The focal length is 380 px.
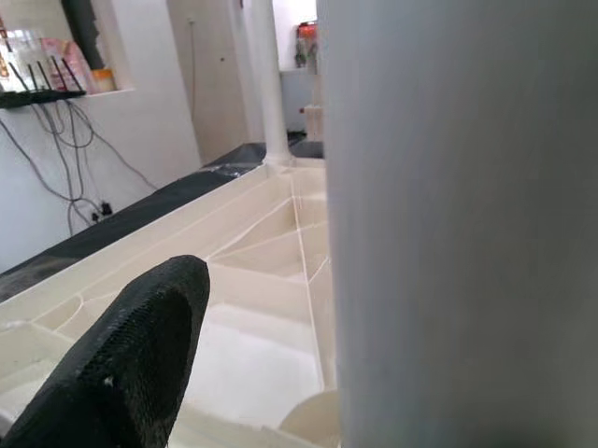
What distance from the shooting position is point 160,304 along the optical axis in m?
0.075

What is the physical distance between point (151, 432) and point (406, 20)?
0.083m

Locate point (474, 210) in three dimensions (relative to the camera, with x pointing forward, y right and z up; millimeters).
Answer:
(60, 28, 2)

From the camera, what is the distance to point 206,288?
0.311ft

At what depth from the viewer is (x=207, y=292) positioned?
97 mm

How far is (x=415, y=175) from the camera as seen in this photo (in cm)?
6.4

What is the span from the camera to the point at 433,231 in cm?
6.4

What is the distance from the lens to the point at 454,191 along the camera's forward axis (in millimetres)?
61

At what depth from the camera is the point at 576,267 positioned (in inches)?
2.26

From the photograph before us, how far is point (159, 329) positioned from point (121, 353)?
0.010 meters

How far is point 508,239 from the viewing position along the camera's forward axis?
0.060 m

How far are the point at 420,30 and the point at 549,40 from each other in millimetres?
17

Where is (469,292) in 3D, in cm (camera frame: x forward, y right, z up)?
(6.5, 2.9, -1.2)

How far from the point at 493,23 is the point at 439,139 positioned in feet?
0.056

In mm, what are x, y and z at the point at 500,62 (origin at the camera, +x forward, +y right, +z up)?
(53, 28, 22)

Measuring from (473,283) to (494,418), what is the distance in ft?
0.094

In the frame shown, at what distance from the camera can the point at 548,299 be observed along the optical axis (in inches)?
2.39
